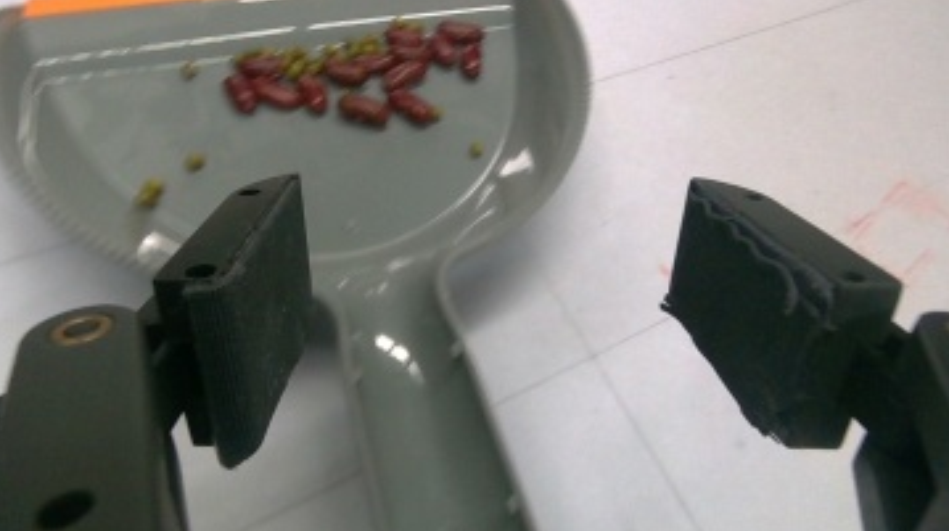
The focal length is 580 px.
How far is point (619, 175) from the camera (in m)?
0.199
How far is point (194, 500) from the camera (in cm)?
13.5
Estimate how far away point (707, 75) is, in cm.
22.8
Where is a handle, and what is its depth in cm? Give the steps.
Pixel: (448, 500)
Edge pixels: (363, 447), (484, 419)
Span in pixels = sqrt((484 - 363)^2 + (447 - 419)^2) = 124 px
True span ≈ 3.3 cm
Distance = focal length * true span / span in pixels = 580 * 3.3 / 124 = 15.4 cm
